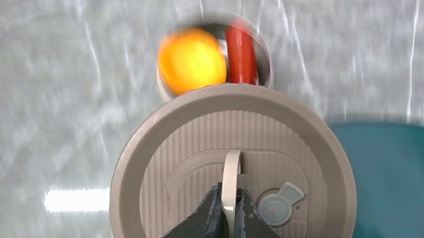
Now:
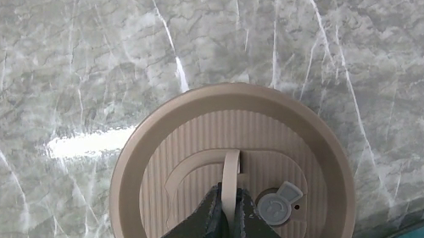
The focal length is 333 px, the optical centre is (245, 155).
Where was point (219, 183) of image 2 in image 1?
moved
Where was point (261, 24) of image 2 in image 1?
[252, 10]
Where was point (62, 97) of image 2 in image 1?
[136, 27]
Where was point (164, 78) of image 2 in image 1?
hidden
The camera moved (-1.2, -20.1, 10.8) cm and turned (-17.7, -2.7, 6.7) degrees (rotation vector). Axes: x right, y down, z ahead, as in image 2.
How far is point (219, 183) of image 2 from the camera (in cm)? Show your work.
Same point in image 1: it moved, so can't triangulate
Depth by eye ≈ 14.9 cm
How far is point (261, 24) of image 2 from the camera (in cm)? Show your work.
Same point in image 1: (252, 10)
Lens distortion: small
Corrected for the turn = (252, 10) rotated by (17.7, 2.7, -6.7) degrees = (243, -138)
Parallax in y = -138 - 24 = -162 px
Pixels from centre = -138 - 155 = -293 px
Depth = (focal length * move down - pixels from centre * move ahead) / parallax = (333 * (-20.1) - (-293) * 10.8) / (-162) = (-6693.3 - (-3164.4)) / (-162) = -3528.9 / (-162) = 21.8 cm
